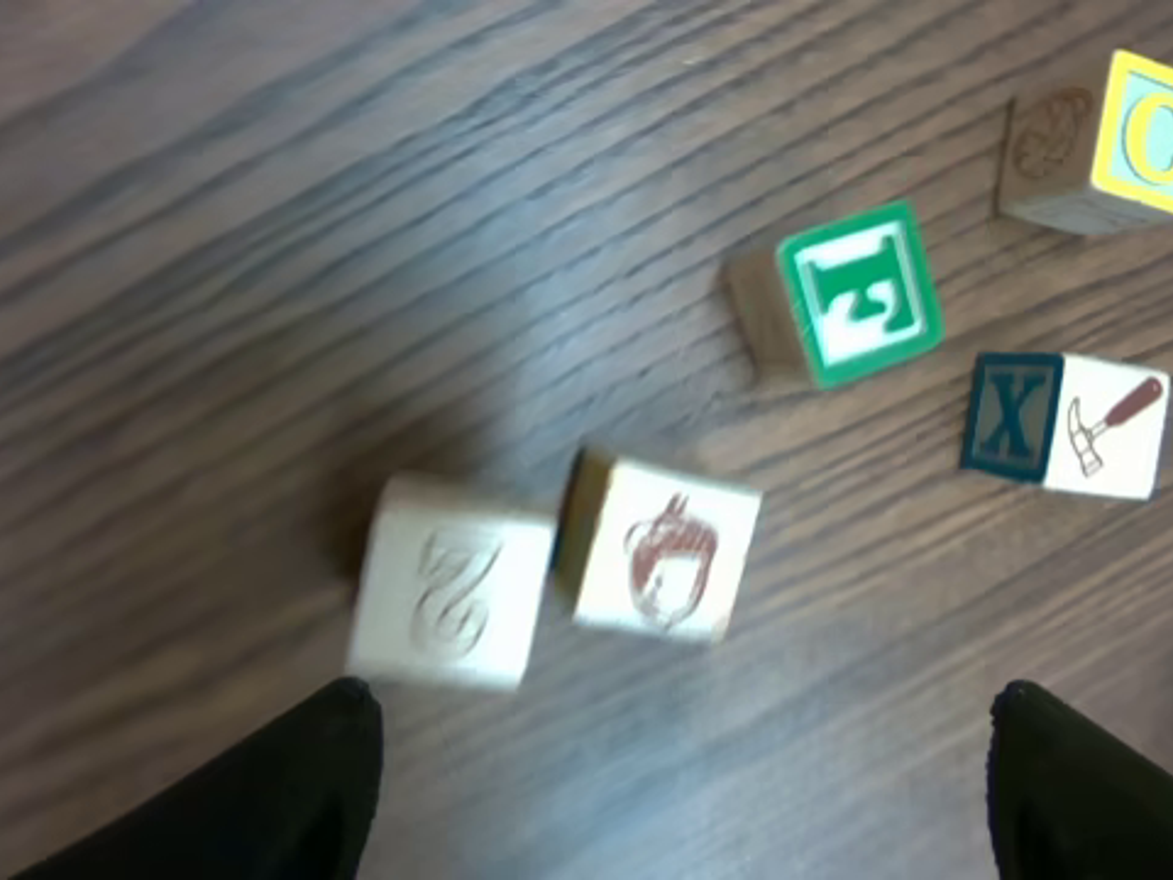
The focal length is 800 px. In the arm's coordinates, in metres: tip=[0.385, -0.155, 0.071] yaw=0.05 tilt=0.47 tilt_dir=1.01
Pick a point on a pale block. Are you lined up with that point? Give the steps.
Pale block: at (458, 546)
Spot straight below the gripper: (590, 605)
Error right in the image ≈ -0.022 m
Error up in the image ≈ 0.012 m
Image right, in the arm's axes = (cos(yaw), sin(yaw)) = (cos(0.05), sin(0.05)) = (0.999, 0.050)
Image up, in the arm's axes = (-sin(yaw), cos(yaw)) = (-0.050, 0.999)
Move = error right × image right + error up × image up = -0.022 × (0.999, 0.050) + 0.012 × (-0.050, 0.999) = (-0.023, 0.011) m
Goal = tip + move = (0.385, -0.155) + (-0.023, 0.011) = (0.362, -0.144) m
Length of the move = √((-0.023)² + 0.011²) = 0.025 m
Lined up (within 0.02 m)? 0.025 ≥ 0.02, so no
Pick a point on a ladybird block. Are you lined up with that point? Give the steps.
Ladybird block: at (658, 524)
Spot straight below the gripper: (590, 605)
Error right in the image ≈ 0.013 m
Error up in the image ≈ 0.014 m
Image right, in the arm's axes = (cos(yaw), sin(yaw)) = (cos(0.05), sin(0.05)) = (0.999, 0.050)
Image up, in the arm's axes = (-sin(yaw), cos(yaw)) = (-0.050, 0.999)
Move = error right × image right + error up × image up = 0.013 × (0.999, 0.050) + 0.014 × (-0.050, 0.999) = (0.012, 0.015) m
Goal = tip + move = (0.385, -0.155) + (0.012, 0.015) = (0.397, -0.140) m
Length of the move = √(0.012² + 0.015²) = 0.019 m
Lined up (within 0.02 m)? 0.019 < 0.02, so yes
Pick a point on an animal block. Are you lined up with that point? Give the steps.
Animal block: at (1108, 130)
Spot straight below the gripper: (590, 605)
Error right in the image ≈ 0.110 m
Error up in the image ≈ 0.095 m
Image right, in the arm's axes = (cos(yaw), sin(yaw)) = (cos(0.05), sin(0.05)) = (0.999, 0.050)
Image up, in the arm's axes = (-sin(yaw), cos(yaw)) = (-0.050, 0.999)
Move = error right × image right + error up × image up = 0.110 × (0.999, 0.050) + 0.095 × (-0.050, 0.999) = (0.105, 0.100) m
Goal = tip + move = (0.385, -0.155) + (0.105, 0.100) = (0.490, -0.055) m
Length of the move = √(0.105² + 0.100²) = 0.145 m
Lined up (within 0.02 m)? 0.145 ≥ 0.02, so no
